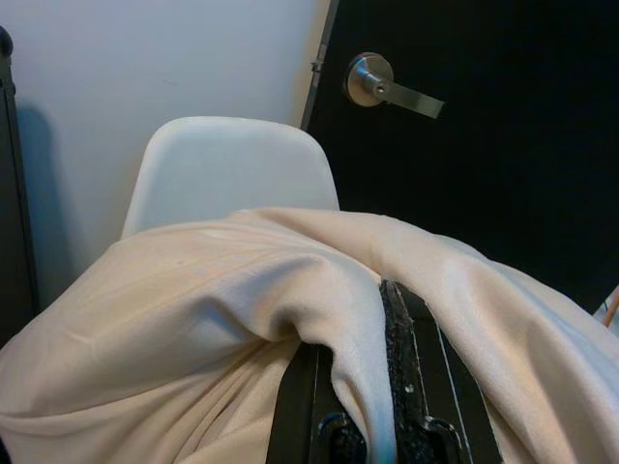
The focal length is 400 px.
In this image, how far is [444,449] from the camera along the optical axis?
0.061 meters

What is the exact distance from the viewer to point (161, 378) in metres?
0.105

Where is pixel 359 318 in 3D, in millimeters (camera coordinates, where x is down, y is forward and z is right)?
(16, 76, 9)

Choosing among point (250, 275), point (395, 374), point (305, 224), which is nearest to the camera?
point (395, 374)

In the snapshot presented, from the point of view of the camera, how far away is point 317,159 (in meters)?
0.580

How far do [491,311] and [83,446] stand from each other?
0.113 metres

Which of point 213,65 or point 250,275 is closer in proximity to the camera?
point 250,275

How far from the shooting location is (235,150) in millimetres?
523

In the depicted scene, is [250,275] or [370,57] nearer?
[250,275]

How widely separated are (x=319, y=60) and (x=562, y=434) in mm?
561

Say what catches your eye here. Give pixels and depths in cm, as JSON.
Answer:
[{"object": "cloth", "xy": [358, 319], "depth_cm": 7.6}]

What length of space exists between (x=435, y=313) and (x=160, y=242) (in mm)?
94

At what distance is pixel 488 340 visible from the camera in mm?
86

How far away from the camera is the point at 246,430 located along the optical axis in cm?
8.5

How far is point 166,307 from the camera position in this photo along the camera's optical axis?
97 mm

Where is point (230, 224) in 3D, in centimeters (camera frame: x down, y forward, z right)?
(-0.3, 14.3, -3.0)

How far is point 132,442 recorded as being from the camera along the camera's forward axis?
0.350ft

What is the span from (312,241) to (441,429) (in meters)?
0.076
